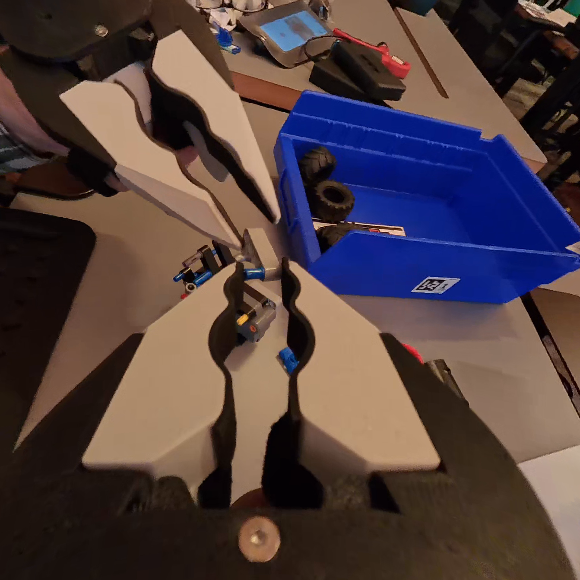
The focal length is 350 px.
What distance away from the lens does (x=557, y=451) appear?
34.1 cm

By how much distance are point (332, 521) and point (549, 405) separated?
1.383ft

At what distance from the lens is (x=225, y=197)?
1.310ft

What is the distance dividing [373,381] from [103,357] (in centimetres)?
23.9

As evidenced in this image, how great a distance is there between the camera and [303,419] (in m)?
0.071

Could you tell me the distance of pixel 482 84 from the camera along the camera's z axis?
0.832 m

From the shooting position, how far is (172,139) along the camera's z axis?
194 mm

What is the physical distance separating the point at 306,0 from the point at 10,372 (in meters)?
0.814

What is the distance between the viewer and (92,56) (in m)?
0.156

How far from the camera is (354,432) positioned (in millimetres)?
69

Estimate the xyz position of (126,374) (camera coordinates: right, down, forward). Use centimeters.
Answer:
(-3.8, 2.0, 7.7)

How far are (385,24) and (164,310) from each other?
3.136 ft

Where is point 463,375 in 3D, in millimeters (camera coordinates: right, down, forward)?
(169, 87, 361)

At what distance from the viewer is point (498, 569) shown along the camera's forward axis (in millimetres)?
51

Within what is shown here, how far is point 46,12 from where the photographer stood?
15.0 cm

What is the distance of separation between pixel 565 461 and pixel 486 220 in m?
0.288

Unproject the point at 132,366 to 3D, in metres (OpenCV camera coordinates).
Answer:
(-0.038, 0.018, 0.080)
